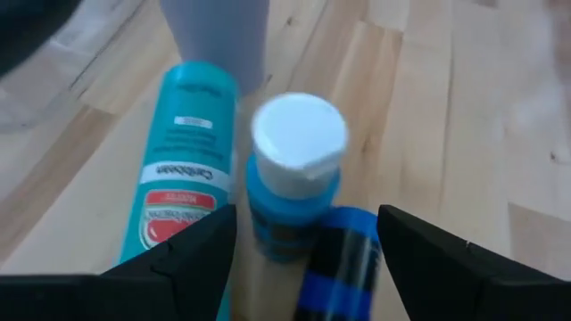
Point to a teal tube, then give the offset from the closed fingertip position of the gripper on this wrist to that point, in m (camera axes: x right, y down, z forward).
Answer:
(183, 182), offset (-0.055, -0.011, 0.016)

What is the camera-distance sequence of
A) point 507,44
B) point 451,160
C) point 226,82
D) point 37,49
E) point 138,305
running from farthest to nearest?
point 507,44 > point 37,49 > point 451,160 > point 226,82 > point 138,305

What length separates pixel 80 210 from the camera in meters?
0.164

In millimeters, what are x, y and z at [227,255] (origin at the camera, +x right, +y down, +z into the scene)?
(-19, 29, 90)

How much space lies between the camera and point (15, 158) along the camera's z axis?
0.178 meters

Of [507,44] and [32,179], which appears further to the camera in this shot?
[507,44]

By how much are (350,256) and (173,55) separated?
7.99 inches

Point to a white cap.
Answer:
[294,174]

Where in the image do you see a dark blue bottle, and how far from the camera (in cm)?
(337, 267), 12.8 cm

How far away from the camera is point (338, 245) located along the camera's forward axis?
133 mm

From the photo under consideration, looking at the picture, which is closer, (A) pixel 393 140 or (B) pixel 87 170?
(B) pixel 87 170

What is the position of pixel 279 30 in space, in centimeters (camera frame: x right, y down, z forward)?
(-0.7, -11.8, 25.5)

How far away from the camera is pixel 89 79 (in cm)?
21.3

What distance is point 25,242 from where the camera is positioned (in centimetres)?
15.4

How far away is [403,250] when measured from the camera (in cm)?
8.9

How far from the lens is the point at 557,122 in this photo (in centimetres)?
22.2

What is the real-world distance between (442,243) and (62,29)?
1.016 feet

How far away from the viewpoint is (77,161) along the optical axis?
0.179 m

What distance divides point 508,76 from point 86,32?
0.359 meters

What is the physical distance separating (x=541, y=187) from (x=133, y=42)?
32.2cm
